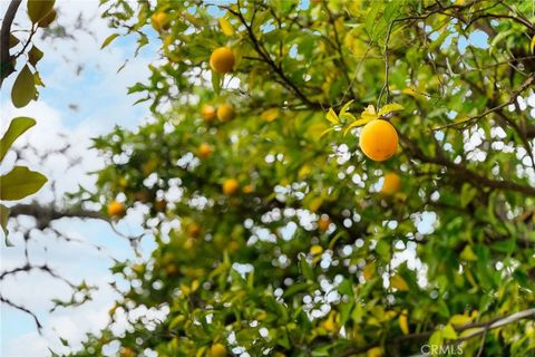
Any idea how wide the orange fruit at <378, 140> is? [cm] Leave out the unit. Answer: 7.2
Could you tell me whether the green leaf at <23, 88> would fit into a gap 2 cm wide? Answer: no
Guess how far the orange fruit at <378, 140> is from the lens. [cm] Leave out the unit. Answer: 203.6
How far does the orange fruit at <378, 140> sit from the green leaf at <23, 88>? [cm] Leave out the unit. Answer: 61.6
